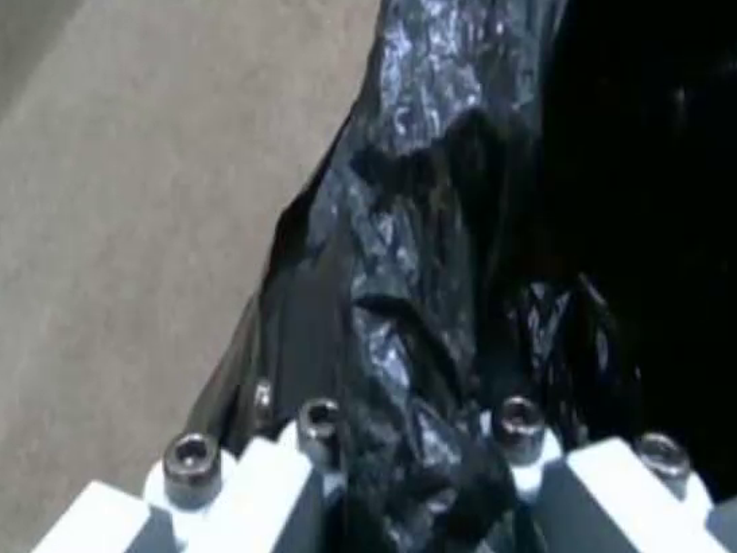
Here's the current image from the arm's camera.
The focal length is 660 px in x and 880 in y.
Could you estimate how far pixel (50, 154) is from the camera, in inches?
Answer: 20.7
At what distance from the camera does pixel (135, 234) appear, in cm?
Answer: 50.9
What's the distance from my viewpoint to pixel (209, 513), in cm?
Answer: 8.2
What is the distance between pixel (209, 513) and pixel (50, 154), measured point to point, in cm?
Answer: 51.6
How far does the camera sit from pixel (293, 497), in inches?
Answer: 3.4
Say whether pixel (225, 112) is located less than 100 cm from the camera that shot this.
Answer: yes
